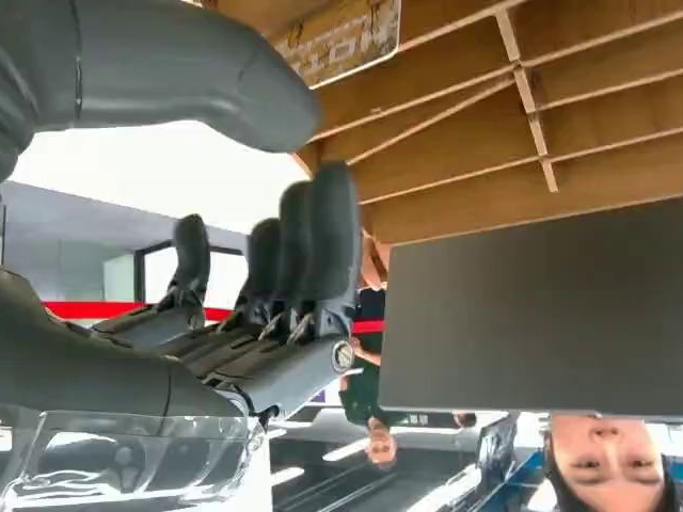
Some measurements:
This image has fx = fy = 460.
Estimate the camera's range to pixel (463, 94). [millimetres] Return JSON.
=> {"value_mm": 188}
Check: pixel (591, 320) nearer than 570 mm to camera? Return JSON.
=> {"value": true}
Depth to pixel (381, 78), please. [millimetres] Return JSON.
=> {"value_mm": 197}
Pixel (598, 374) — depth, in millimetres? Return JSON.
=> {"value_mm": 246}
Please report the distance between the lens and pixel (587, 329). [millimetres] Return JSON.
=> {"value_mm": 255}
